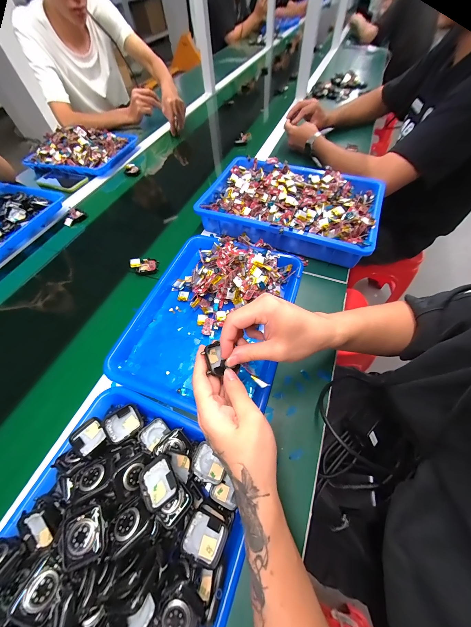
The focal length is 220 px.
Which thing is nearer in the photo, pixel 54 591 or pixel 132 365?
pixel 54 591

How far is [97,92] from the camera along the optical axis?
895 millimetres

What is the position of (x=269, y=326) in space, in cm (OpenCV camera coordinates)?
(3.5, 1.3, 23.1)

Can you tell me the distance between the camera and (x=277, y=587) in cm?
17.9

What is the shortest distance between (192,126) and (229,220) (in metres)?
1.147

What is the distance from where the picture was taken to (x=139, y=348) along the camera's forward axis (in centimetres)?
37.7

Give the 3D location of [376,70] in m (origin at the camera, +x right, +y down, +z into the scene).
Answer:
(0.903, -1.554, 1.429)

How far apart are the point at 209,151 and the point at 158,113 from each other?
1.890 feet

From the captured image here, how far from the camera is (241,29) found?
56.15 inches

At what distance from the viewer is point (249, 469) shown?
0.198m

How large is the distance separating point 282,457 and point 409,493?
157 millimetres

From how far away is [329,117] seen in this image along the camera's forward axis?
2.356 ft

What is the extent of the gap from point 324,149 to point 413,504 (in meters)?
0.775

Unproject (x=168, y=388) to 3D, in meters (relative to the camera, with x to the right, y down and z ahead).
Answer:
(-0.101, 0.113, 0.338)

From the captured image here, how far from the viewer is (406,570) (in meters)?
0.231

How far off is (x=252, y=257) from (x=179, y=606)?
438 millimetres

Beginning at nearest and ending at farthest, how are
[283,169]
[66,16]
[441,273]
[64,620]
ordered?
[64,620], [283,169], [66,16], [441,273]

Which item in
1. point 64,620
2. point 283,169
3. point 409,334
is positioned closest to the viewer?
point 64,620

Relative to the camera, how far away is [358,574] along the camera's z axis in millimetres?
350

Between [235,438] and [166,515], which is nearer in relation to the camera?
[235,438]

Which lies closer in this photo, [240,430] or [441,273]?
[240,430]

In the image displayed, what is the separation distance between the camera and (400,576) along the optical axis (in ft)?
0.755

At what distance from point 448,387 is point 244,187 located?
0.527 meters
